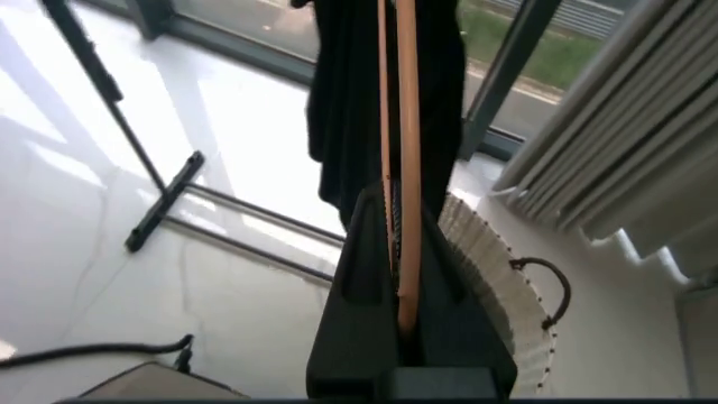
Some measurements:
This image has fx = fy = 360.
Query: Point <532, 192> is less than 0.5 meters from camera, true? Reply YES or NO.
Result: NO
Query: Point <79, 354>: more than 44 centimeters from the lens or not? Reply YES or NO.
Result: YES
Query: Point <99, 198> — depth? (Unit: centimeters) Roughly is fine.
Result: roughly 115 centimeters
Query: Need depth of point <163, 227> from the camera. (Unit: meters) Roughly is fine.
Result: roughly 1.15 meters
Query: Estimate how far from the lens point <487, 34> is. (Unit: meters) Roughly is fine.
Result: roughly 1.23 meters
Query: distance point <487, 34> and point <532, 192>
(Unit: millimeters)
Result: roughly 565 millimeters
